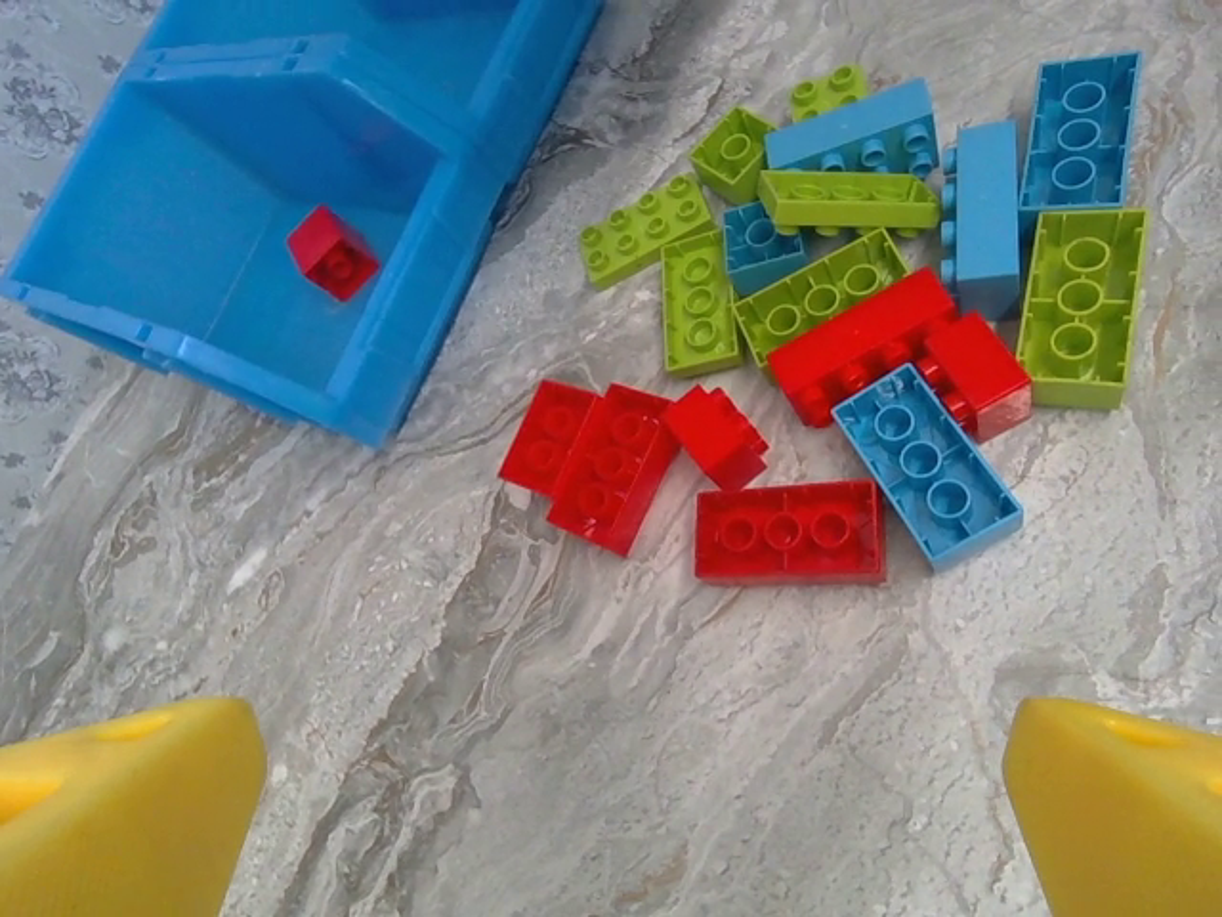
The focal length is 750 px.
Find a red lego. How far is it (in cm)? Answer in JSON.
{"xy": [799, 533], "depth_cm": 25.7}
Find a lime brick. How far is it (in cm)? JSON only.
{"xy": [1083, 285], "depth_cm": 24.3}
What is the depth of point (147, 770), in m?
0.073
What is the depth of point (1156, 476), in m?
0.234
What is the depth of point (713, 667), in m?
0.277
